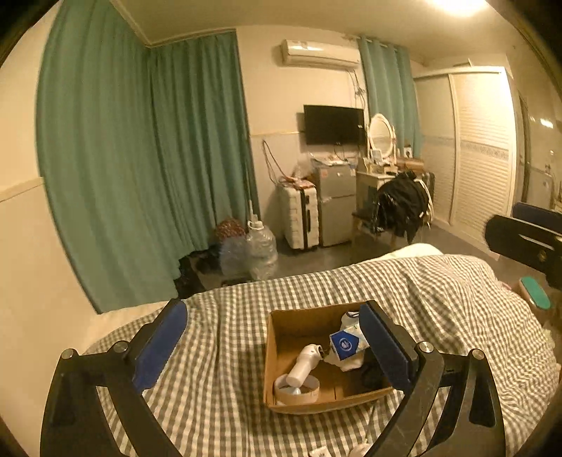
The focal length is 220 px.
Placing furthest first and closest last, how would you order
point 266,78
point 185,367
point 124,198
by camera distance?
point 266,78, point 124,198, point 185,367

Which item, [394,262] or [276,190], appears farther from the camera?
[276,190]

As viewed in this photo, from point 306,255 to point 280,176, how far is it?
0.857 metres

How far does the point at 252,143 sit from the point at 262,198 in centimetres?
58.6

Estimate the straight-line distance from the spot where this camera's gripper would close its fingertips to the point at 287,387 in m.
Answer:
0.305

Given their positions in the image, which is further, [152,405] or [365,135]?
[365,135]

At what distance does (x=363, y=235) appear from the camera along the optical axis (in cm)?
221.9

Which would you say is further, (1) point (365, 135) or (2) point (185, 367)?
(1) point (365, 135)

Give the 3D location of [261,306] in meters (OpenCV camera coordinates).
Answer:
(-0.028, 0.170, 0.546)

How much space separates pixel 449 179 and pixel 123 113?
131.06 inches

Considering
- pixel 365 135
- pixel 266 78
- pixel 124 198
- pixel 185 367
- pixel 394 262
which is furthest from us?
pixel 365 135

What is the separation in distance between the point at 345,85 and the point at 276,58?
83.5 cm

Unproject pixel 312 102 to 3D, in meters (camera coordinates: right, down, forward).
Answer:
(0.430, -1.461, 1.918)

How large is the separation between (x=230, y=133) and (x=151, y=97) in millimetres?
957

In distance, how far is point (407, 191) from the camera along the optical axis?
48.56 inches

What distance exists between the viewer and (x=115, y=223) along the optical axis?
0.964 meters

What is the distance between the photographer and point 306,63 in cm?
169.5

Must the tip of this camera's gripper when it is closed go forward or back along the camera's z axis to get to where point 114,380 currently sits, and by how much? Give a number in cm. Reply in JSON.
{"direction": "back", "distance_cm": 8.5}

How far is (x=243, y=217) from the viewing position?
2.371 meters

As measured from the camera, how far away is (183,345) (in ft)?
1.220

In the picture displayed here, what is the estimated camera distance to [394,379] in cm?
6.5

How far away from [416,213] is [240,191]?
1.702 m

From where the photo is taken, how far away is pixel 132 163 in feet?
4.075

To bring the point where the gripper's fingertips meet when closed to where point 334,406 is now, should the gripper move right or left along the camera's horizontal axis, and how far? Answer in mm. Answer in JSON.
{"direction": "right", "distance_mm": 102}

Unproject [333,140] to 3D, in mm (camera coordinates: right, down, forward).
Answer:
(660, -1073, 2069)

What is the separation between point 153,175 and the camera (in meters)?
1.686

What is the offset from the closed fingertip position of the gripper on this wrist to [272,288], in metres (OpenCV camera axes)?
(0.000, 0.100, 0.475)
